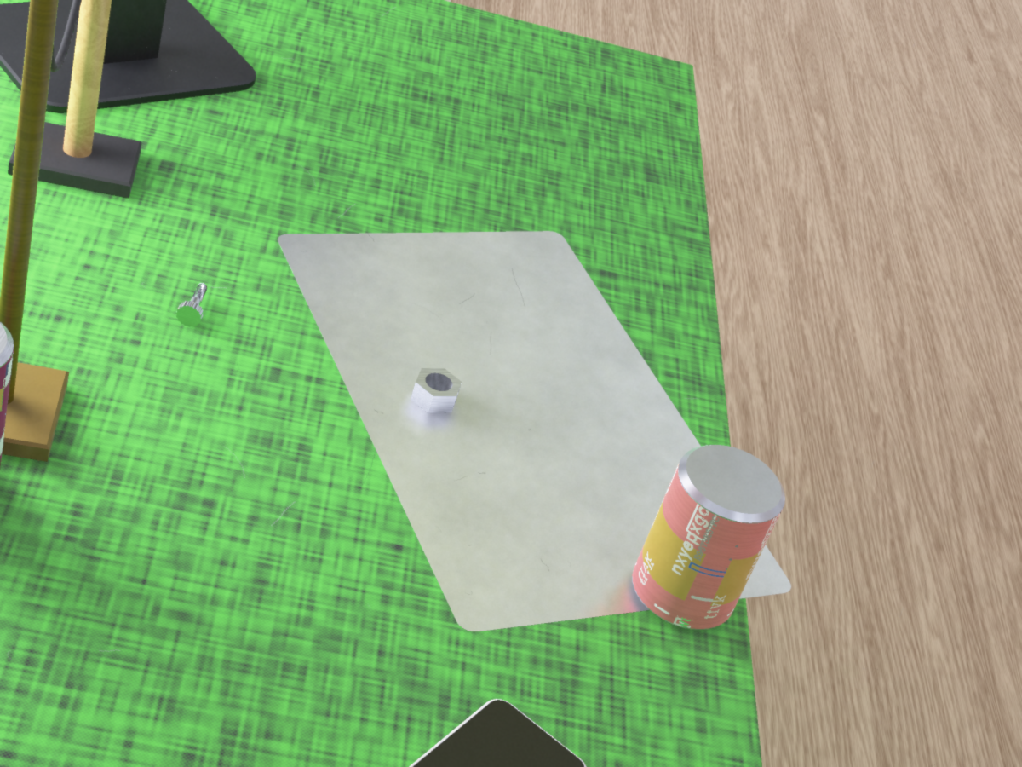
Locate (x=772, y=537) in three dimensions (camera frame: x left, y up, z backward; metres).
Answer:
(-0.349, -0.206, -2.323)

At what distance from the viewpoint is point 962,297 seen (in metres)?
2.950

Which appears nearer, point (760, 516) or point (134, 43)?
point (760, 516)

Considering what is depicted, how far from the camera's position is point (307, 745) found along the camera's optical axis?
3.350 feet

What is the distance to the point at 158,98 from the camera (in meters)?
1.521

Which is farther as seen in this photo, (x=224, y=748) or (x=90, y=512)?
(x=90, y=512)

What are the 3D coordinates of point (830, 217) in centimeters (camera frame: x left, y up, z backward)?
(-56.1, 29.1, -304.6)

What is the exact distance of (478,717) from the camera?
3.479 feet

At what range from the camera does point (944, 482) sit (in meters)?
2.522

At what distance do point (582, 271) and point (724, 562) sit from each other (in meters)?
0.420

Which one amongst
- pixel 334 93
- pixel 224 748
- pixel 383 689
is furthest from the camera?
pixel 334 93

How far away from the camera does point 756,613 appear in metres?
2.199

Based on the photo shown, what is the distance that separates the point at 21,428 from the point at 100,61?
35.1 cm

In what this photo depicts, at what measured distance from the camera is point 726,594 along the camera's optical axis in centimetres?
116.0

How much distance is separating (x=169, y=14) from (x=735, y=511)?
814 millimetres

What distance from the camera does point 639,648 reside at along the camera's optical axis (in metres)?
1.155

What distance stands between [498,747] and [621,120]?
2.743ft
